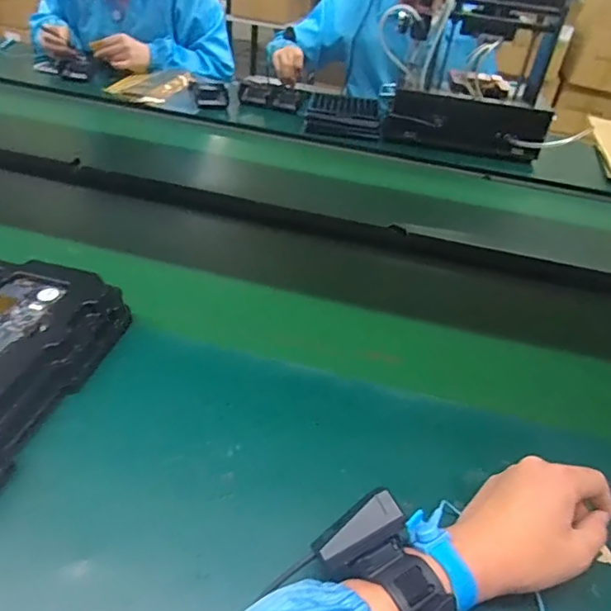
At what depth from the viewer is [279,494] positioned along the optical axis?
46.4 cm

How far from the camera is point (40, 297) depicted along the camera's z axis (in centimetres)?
55.7

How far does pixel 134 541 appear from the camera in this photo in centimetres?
42.1

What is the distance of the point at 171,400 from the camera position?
51.1cm

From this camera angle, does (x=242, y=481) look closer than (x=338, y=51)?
Yes

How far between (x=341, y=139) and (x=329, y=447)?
0.840m

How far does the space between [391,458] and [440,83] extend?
2.917 ft

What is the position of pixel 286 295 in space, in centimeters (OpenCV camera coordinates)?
(-2.6, -1.4, 70.0)

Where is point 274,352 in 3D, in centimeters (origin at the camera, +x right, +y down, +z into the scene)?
(-4.0, 6.2, 68.3)

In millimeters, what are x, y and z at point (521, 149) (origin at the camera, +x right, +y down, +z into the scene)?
(444, -322, 1076)

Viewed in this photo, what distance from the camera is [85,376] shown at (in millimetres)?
520

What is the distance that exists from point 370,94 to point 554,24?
58.6 cm

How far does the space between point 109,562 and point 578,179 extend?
1.203 metres

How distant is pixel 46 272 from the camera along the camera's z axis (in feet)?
1.921

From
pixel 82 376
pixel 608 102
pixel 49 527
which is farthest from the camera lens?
pixel 608 102

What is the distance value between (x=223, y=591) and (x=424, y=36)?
3.282 ft

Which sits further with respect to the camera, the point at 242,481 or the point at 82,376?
the point at 82,376

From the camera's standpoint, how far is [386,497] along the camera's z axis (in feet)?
1.286

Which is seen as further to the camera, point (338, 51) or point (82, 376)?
point (338, 51)

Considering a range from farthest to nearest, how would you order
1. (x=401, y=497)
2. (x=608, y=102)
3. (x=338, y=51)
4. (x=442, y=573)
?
(x=608, y=102) > (x=338, y=51) > (x=401, y=497) > (x=442, y=573)

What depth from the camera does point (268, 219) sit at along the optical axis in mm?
815

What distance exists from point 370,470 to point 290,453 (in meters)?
0.075

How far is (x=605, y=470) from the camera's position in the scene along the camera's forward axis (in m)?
0.525
